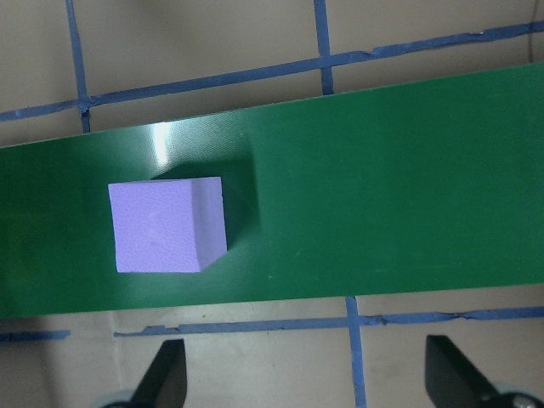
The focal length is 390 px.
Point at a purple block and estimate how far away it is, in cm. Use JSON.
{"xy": [168, 223], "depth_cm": 25.2}
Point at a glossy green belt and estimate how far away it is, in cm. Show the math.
Location: (403, 187)
Endpoints: (266, 106), (279, 299)
Apparent span = √((279 - 266)² + (299 - 106)²) = 193 px
Real span ≈ 14.7 cm
Distance = focal length · real span / apparent span = 390 · 14.7 / 193 = 29.7 cm
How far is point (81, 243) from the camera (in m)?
0.331
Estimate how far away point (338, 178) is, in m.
0.291
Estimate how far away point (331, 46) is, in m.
0.349
